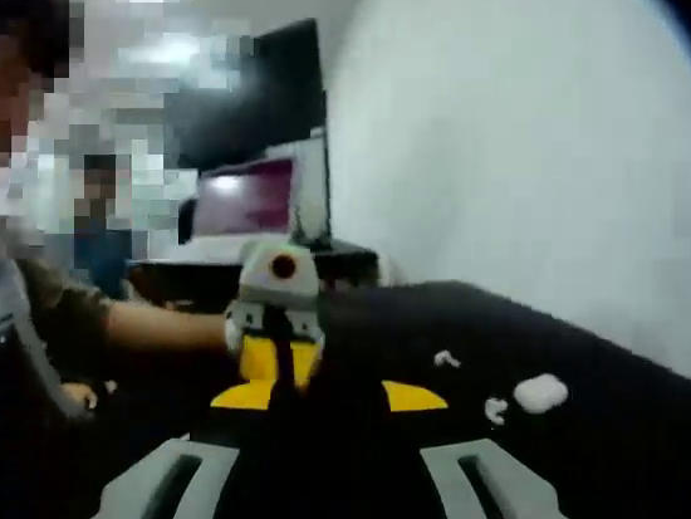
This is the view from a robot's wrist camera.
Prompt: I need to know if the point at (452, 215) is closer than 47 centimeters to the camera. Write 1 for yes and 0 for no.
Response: 0

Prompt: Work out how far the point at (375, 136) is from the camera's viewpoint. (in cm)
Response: 122.0 centimeters

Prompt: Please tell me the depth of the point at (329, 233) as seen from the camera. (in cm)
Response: 240.6 centimeters

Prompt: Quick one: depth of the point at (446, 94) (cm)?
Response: 65.2 centimeters

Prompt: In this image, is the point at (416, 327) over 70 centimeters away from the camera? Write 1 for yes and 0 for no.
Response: 0

